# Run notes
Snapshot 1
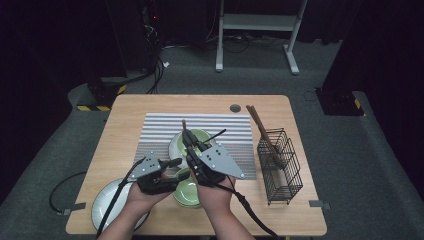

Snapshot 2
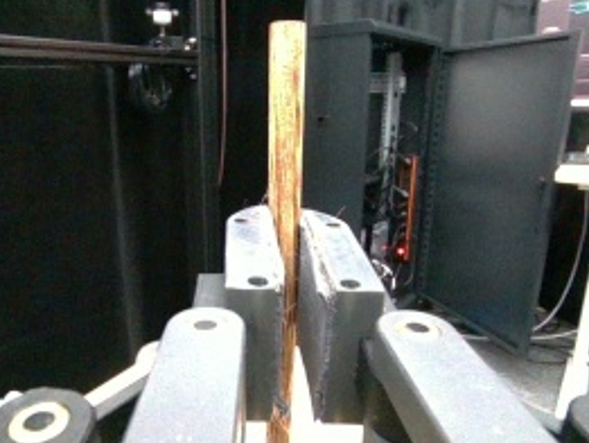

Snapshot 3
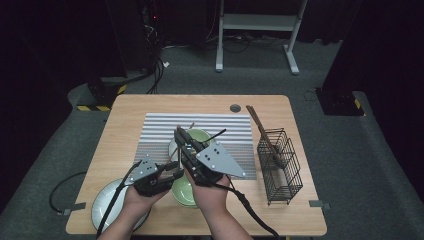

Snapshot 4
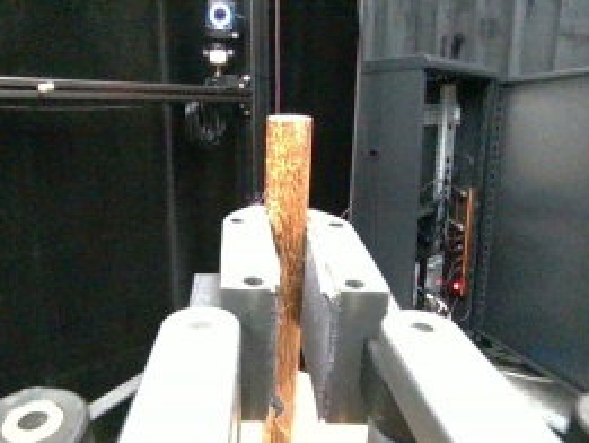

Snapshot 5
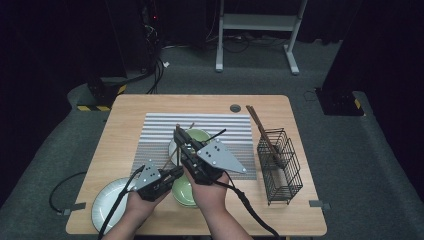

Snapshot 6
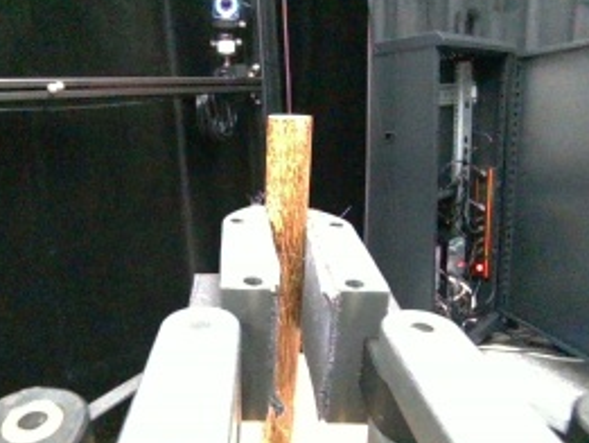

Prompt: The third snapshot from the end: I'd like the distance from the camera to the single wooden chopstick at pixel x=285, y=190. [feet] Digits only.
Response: 0.3

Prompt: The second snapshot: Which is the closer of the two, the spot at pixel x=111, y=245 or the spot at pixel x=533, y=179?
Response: spot at pixel x=111, y=245

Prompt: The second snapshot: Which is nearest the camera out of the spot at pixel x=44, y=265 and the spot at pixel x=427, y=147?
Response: spot at pixel x=44, y=265

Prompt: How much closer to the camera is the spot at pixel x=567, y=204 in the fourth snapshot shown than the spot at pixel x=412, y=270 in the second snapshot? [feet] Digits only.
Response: 1.6

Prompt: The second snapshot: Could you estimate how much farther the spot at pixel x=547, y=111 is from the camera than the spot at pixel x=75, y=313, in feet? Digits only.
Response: 1.0

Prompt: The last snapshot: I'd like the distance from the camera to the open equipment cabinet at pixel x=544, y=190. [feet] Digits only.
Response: 5.7

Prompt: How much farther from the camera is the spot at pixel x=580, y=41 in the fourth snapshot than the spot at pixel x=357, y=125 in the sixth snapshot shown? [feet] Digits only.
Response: 1.3

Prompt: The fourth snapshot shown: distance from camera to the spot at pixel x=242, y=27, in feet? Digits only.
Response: 4.5

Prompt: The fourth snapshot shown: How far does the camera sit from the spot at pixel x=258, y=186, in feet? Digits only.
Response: 4.9

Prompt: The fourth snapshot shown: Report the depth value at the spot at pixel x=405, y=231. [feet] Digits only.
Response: 5.1

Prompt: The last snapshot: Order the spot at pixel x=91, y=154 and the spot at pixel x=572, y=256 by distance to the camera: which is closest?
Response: spot at pixel x=91, y=154

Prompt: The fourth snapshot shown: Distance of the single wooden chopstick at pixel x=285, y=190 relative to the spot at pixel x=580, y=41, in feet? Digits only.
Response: 6.7

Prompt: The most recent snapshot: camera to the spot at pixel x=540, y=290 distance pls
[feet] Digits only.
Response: 6.0

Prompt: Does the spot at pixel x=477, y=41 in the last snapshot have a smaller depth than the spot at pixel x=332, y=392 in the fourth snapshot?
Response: no

